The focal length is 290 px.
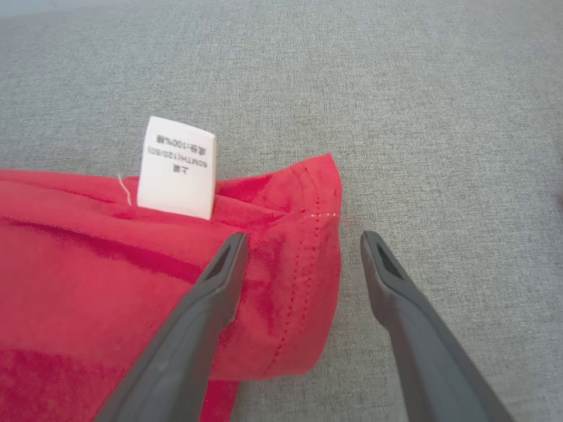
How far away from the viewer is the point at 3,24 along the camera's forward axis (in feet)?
0.840

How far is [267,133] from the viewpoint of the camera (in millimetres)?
160

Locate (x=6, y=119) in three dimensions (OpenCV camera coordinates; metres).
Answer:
(-0.169, -0.056, 0.193)

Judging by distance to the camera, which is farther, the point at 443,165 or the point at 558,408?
the point at 443,165

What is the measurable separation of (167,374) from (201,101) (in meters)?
0.153

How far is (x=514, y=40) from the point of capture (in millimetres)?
178

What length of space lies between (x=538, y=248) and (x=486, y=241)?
0.95 inches

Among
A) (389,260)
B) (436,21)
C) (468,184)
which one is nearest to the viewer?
(389,260)

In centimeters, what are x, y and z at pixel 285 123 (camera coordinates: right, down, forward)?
(0.2, -4.8, 16.2)

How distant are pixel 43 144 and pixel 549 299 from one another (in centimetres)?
27.1

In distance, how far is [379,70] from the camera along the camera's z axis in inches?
6.82

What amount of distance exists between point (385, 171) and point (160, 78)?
149 millimetres

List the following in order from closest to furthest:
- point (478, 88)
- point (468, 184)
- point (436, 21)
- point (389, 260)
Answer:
1. point (389, 260)
2. point (468, 184)
3. point (478, 88)
4. point (436, 21)

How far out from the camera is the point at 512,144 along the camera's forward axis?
14.0cm

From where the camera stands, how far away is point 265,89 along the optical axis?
0.176 meters

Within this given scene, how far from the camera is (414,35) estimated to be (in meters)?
0.187

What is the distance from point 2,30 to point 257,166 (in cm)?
26.7

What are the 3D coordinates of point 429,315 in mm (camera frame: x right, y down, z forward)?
(38, 27, 68)

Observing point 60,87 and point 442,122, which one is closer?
point 442,122

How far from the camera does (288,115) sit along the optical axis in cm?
16.4

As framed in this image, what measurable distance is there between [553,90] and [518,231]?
10.2cm

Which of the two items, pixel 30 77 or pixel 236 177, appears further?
pixel 30 77

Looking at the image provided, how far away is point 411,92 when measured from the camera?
0.162 meters
